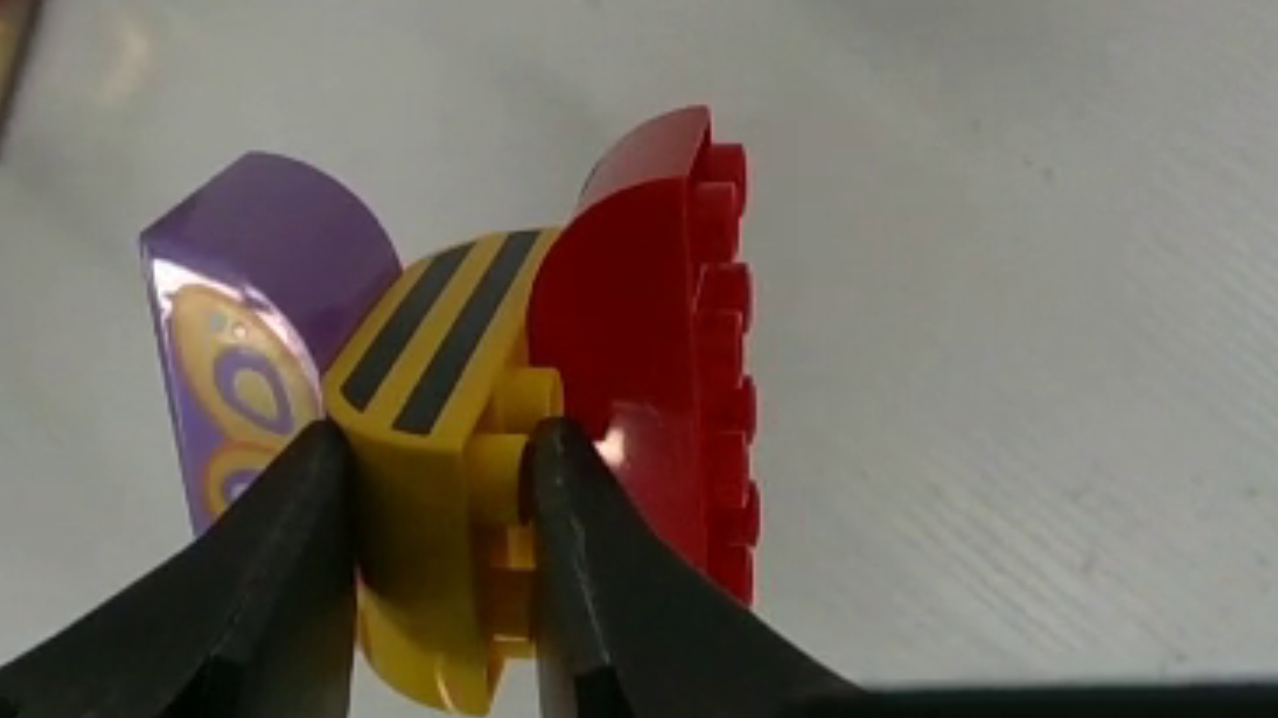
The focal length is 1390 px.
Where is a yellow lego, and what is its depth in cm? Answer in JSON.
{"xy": [439, 401], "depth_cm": 14.0}
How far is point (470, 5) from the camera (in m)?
0.304
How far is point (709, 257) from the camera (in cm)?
16.0
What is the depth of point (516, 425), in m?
0.143
